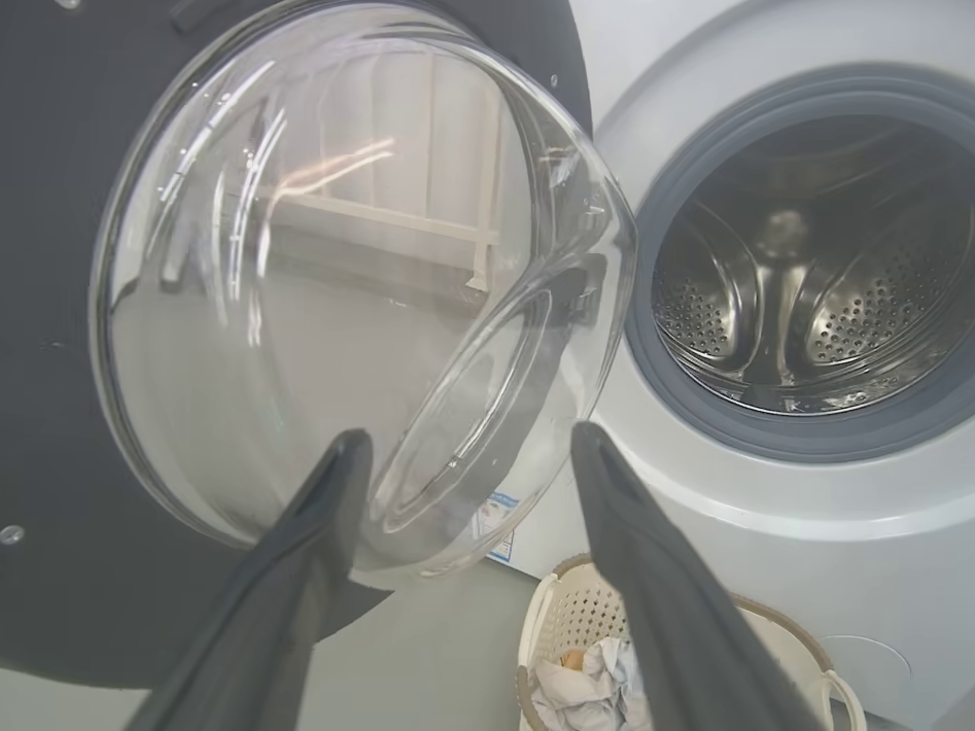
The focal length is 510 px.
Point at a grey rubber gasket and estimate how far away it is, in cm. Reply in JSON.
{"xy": [908, 94], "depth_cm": 33.5}
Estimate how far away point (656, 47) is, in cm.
37.0
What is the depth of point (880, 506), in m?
0.456
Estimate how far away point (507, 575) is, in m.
0.683
